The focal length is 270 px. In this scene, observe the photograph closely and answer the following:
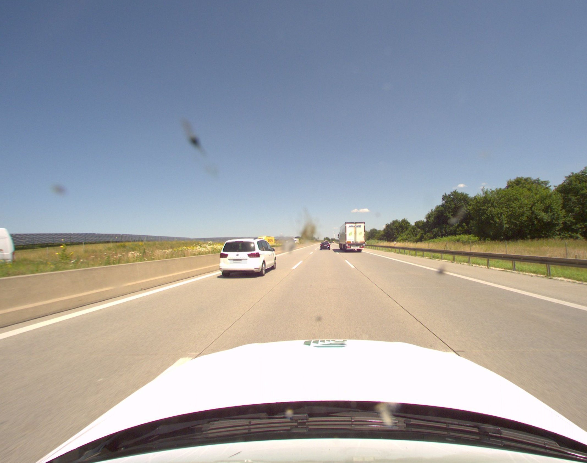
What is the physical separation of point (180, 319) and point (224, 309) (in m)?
0.94

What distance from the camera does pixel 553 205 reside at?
2879 cm

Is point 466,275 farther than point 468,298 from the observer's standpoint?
Yes

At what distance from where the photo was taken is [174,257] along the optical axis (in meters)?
11.8

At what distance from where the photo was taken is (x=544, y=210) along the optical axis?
96.8 feet

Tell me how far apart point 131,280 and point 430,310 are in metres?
8.78

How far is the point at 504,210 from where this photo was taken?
30984mm

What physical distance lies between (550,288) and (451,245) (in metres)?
29.2

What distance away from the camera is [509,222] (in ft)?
100

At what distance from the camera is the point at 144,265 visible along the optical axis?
9.67 metres

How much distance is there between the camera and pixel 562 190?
30.4m

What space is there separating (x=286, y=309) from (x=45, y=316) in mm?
5100

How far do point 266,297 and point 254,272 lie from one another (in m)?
3.36

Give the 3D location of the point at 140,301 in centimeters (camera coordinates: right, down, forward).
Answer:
(-396, 184, 745)

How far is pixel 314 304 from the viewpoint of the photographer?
626 cm

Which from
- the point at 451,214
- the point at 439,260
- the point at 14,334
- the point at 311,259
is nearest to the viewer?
the point at 14,334

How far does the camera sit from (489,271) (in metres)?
11.2

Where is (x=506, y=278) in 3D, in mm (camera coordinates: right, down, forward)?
(8138, 1759, 9283)

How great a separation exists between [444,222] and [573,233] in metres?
37.8

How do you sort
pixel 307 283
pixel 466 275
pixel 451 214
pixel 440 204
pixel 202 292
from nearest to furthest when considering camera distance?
pixel 202 292, pixel 307 283, pixel 466 275, pixel 451 214, pixel 440 204

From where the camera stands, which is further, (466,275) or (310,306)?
(466,275)

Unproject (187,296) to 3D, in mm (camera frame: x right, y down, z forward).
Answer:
(-2959, 1848, 7956)

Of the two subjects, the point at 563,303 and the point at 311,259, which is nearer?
the point at 563,303
